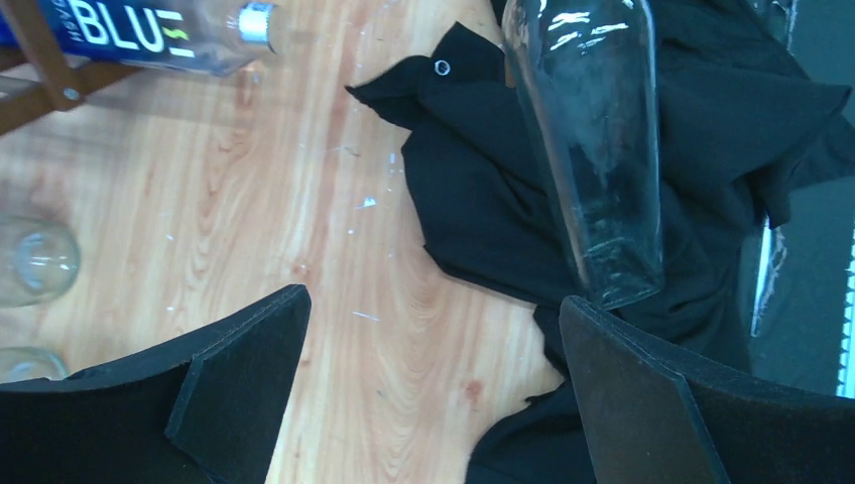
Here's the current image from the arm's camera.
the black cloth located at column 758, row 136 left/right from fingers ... Right 0.182m
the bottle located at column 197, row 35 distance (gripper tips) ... 0.280m
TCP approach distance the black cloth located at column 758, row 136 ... 0.127m
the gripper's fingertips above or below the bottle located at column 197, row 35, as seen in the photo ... Below
